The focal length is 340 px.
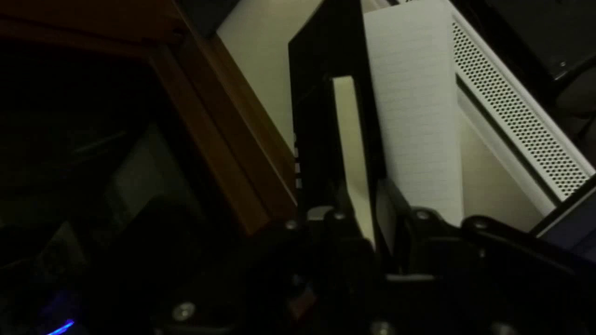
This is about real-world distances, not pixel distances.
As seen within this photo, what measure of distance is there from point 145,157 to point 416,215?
15.84 inches

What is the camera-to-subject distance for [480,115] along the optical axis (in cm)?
41.0

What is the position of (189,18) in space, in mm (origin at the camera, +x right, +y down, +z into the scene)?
(-119, -160, 365)

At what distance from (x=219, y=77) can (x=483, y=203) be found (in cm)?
26.6

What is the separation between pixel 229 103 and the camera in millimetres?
347

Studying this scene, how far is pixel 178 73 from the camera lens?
1.218 feet

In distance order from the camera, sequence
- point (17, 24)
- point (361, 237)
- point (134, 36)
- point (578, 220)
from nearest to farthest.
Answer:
point (361, 237), point (578, 220), point (17, 24), point (134, 36)

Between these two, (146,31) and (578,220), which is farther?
(146,31)

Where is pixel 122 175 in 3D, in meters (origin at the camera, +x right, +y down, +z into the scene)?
(-0.251, 0.010, 0.483)

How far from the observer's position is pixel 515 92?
0.387 metres

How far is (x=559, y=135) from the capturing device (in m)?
0.371

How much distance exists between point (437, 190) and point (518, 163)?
0.924 ft

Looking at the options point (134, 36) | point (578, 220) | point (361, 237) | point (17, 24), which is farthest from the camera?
point (134, 36)

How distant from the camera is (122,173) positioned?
48.2 cm

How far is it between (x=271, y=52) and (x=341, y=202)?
9.26 inches

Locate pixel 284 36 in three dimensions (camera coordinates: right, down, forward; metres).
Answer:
(-0.015, -0.125, 0.325)

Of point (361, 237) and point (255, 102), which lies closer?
point (361, 237)

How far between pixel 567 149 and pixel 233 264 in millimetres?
413

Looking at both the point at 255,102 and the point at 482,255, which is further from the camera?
the point at 255,102

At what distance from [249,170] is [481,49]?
302 mm

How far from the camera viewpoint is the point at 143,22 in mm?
338

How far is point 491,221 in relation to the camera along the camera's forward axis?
12.1 centimetres

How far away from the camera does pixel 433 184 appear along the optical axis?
0.181m
